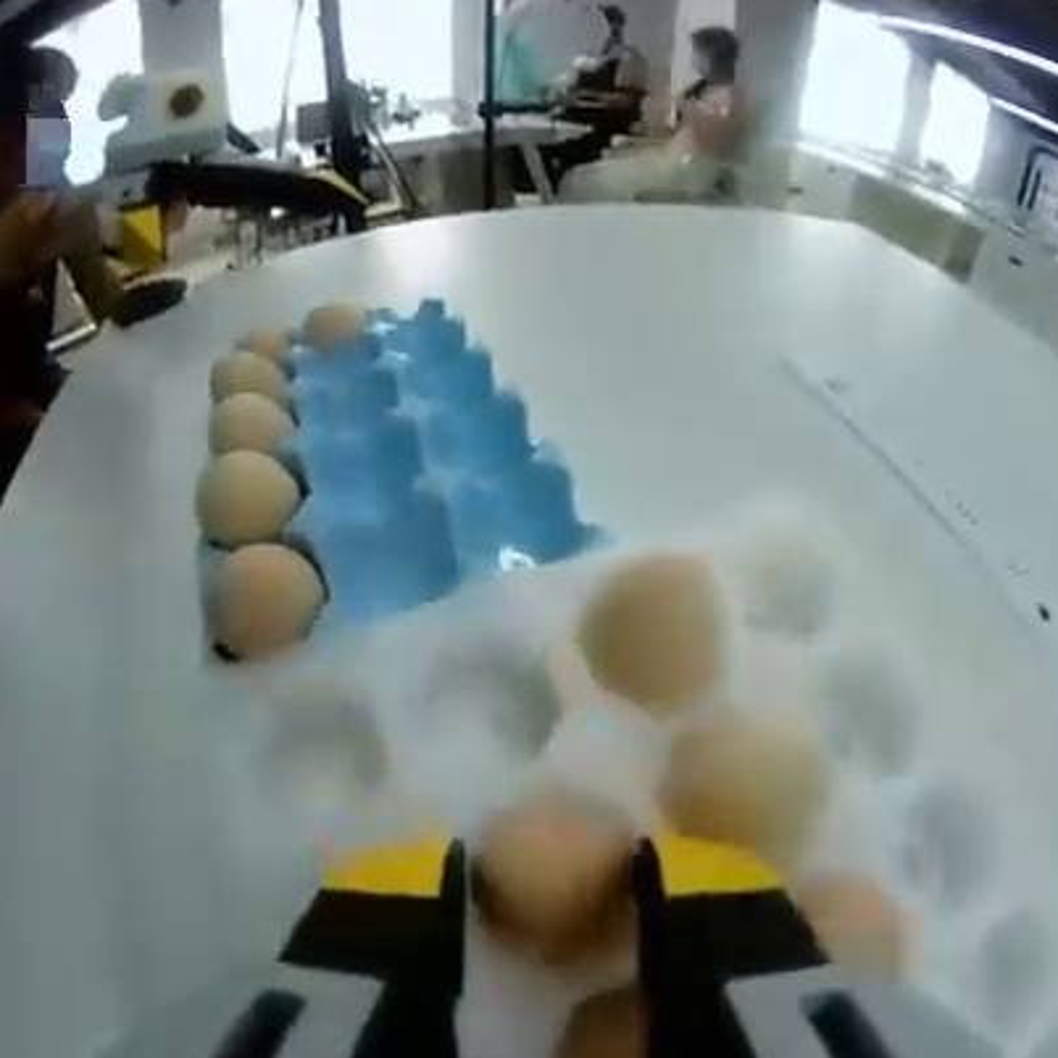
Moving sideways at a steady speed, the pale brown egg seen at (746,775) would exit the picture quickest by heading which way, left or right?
Right.

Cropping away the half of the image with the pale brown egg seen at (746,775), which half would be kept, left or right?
Left.

